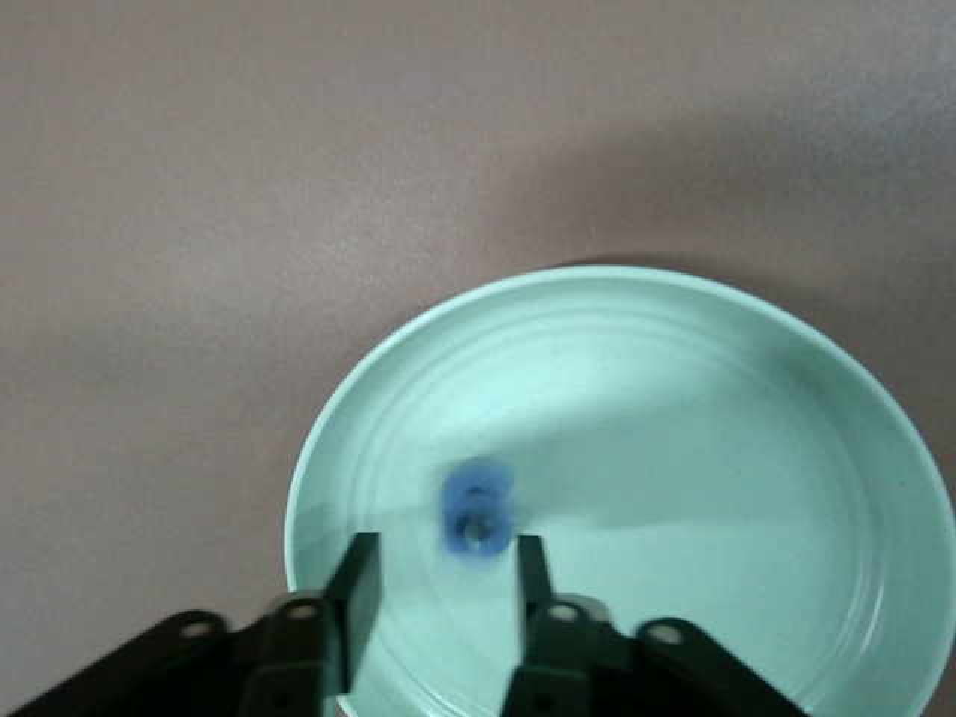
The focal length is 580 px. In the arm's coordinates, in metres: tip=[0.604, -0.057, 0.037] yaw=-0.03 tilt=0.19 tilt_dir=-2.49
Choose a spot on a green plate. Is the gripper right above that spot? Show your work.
Green plate: at (719, 474)
Going straight down, the gripper lands at: (467, 526)
Error right in the picture ≈ 0.081 m
Error up in the picture ≈ 0.020 m
Picture right, in the arm's axes = (cos(yaw), sin(yaw)) = (cos(-0.03), sin(-0.03)) = (1.000, -0.030)
Picture up, in the arm's axes = (-sin(yaw), cos(yaw)) = (0.030, 1.000)
Move = error right * picture right + error up * picture up = 0.081 * (1.000, -0.030) + 0.020 * (0.030, 1.000) = (0.082, 0.018) m
Goal = tip + move = (0.604, -0.057) + (0.082, 0.018) = (0.686, -0.039) m
Length of the move = sqrt(0.082^2 + 0.018^2) = 0.084 m
Lined up (within 0.02 m)? 0.084 >= 0.02, so no
